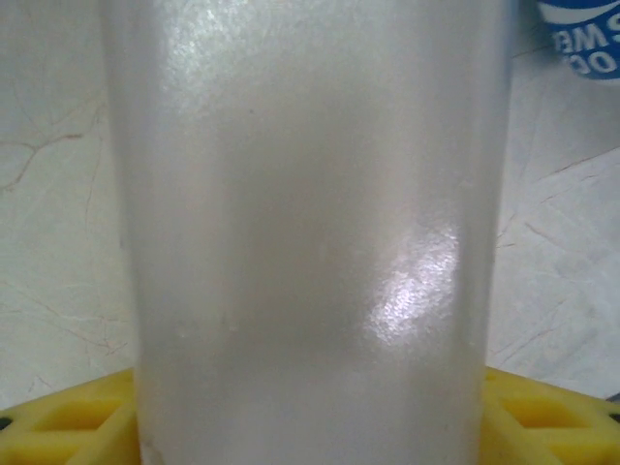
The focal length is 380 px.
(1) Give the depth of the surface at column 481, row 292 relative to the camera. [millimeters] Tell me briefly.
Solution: Close to 120 millimeters.
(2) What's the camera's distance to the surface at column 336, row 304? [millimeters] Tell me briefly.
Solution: Maybe 55 millimeters.
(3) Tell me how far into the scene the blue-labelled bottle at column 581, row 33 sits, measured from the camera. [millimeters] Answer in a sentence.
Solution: It's about 88 millimeters away.
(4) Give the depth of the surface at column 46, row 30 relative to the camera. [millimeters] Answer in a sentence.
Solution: It's about 89 millimeters away.
